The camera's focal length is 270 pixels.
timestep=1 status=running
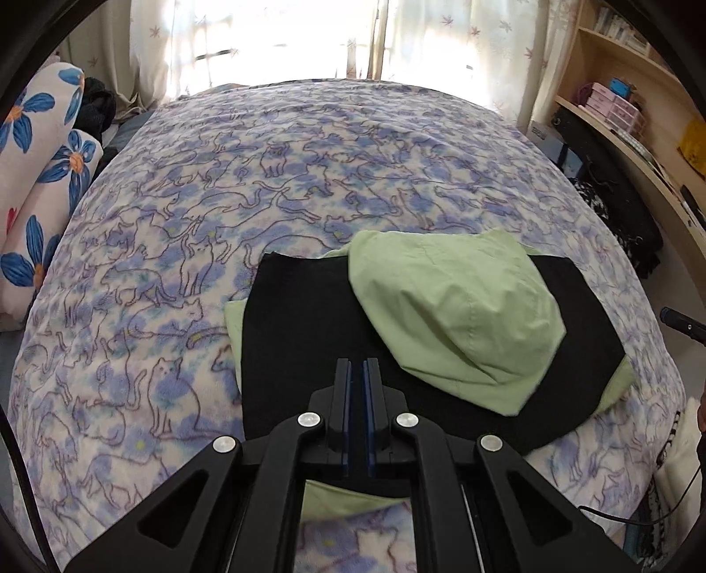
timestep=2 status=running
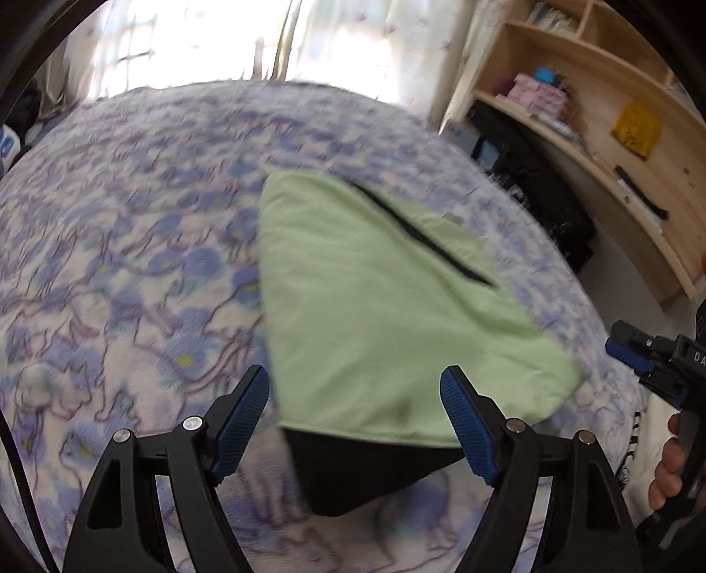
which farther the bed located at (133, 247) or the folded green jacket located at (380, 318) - the bed
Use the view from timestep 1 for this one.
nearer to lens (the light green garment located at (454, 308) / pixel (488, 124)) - the light green garment located at (454, 308)
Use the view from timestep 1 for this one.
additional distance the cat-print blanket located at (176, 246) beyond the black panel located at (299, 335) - 0.079 m
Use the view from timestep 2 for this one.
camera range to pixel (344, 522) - 0.138 m
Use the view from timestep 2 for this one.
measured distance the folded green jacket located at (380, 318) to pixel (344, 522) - 0.151 m
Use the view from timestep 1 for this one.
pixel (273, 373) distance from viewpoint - 0.250 m
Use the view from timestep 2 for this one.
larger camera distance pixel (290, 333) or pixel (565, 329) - pixel (565, 329)
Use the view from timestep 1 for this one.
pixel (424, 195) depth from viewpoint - 0.456 m
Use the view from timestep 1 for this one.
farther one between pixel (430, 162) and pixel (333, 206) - pixel (430, 162)
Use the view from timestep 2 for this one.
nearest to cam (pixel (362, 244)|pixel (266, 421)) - pixel (266, 421)
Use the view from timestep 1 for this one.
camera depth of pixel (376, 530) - 0.185 m
